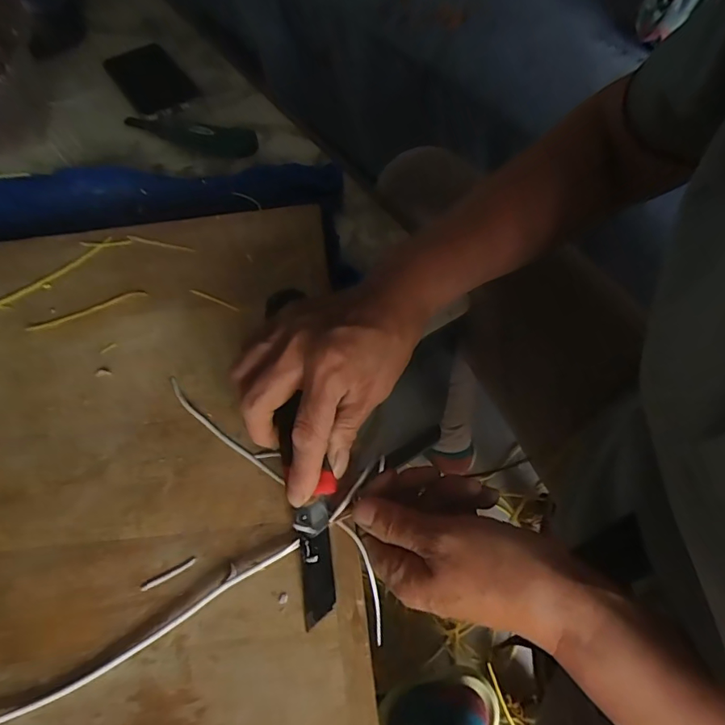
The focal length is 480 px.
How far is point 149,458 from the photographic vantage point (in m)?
0.301

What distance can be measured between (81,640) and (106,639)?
0.014 metres

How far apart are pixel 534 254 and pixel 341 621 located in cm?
25.6

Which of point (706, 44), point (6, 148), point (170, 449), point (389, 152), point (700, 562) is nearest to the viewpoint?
point (700, 562)

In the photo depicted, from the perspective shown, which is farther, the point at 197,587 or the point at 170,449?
the point at 170,449

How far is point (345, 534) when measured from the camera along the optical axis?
0.878 feet

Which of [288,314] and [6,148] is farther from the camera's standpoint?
[6,148]

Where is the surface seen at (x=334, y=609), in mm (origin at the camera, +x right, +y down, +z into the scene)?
(-14, 127, 247)

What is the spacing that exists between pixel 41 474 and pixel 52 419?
0.040 metres

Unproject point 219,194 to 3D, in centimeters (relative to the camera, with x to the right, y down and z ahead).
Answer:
(-14.0, -16.5, 47.1)

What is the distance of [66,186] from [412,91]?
515 millimetres

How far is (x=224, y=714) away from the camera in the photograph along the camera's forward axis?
0.747 ft

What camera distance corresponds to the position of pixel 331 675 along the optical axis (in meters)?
0.234

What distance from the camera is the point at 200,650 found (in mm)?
243

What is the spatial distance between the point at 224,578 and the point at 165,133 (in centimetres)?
49.1

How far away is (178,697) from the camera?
0.233 m

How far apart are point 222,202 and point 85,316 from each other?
0.589ft

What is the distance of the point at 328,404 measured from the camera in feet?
0.820

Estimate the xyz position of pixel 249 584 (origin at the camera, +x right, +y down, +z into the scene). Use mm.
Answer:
(-60, 118, 256)

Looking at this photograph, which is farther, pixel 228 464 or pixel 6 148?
pixel 6 148

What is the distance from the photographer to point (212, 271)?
38.3 centimetres

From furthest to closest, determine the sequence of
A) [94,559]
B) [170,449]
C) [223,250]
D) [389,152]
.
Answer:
[389,152], [223,250], [170,449], [94,559]

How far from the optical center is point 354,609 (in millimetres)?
248
